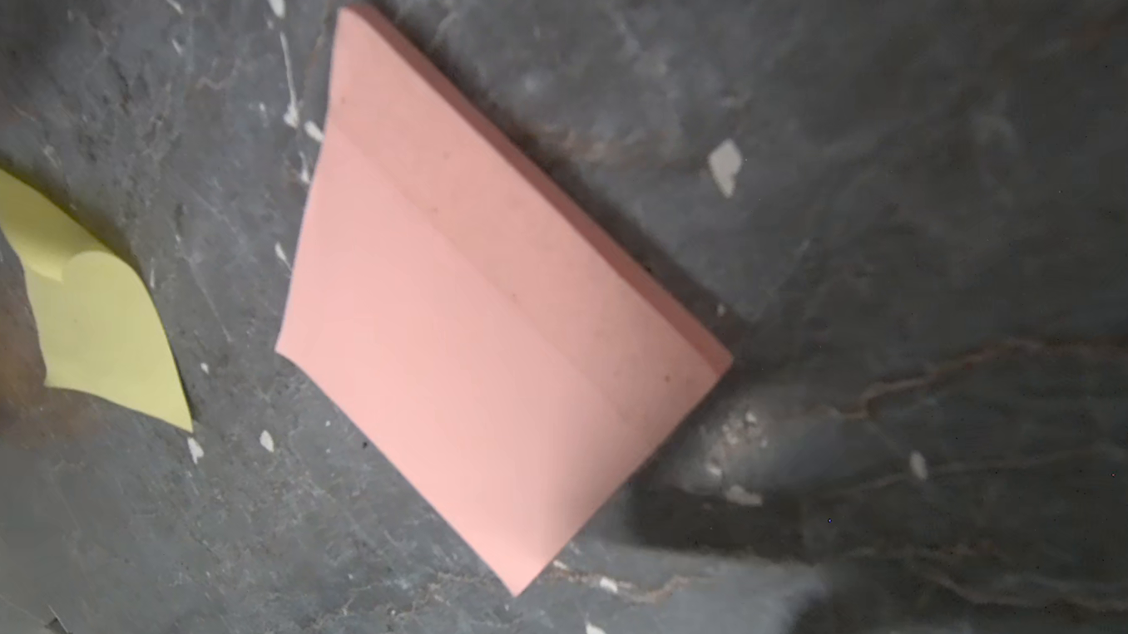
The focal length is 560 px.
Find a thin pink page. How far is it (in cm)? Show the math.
Location: (482, 330)
Endpoints: (314, 175), (627, 478)
Size in the image = √((627 − 314)² + (478 − 175)²) = 436 px
Physical size ≈ 7.9 cm
Depth = focal length × physical size ÷ size in the image = 560 × 7.9 ÷ 436 = 10.1 cm
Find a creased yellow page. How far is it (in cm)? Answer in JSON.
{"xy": [104, 340], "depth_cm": 19.0}
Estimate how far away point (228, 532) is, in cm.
21.3
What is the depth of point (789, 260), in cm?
7.5
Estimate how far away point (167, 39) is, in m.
0.118
